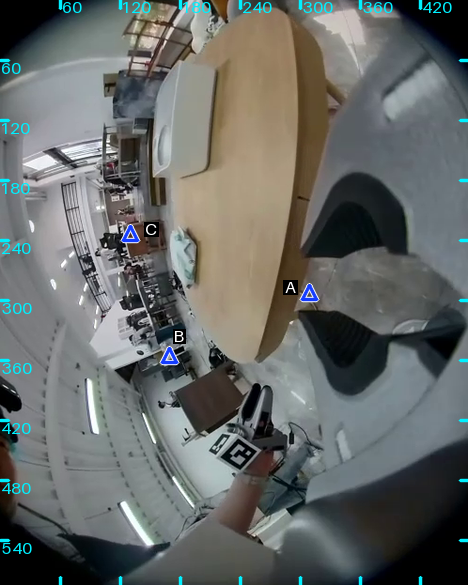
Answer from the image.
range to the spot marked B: 4008 mm.
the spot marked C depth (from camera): 2106 mm.
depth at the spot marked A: 644 mm.
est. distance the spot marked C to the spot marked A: 2900 mm.
